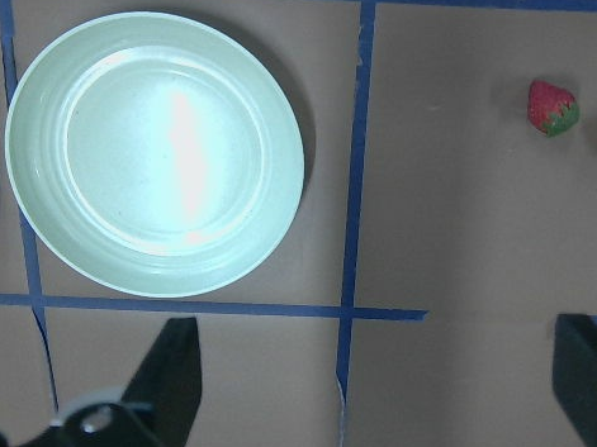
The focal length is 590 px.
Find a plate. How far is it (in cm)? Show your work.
Location: (155, 150)
Edges: (47, 47), (261, 261)
Apparent span = √((261 - 47)² + (261 - 47)²) = 303 px
Actual span ≈ 19.7 cm
Depth = focal length · actual span / apparent span = 590 · 19.7 / 303 = 38.4 cm
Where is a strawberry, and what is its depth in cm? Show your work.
Location: (553, 105)
Edges: (553, 85), (553, 136)
Apparent span = 136 - 85 = 51 px
Actual span ≈ 3.3 cm
Depth = focal length · actual span / apparent span = 590 · 3.3 / 51 = 38.2 cm
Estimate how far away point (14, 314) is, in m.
0.46
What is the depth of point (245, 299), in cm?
45.7
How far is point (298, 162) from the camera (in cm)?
40.2
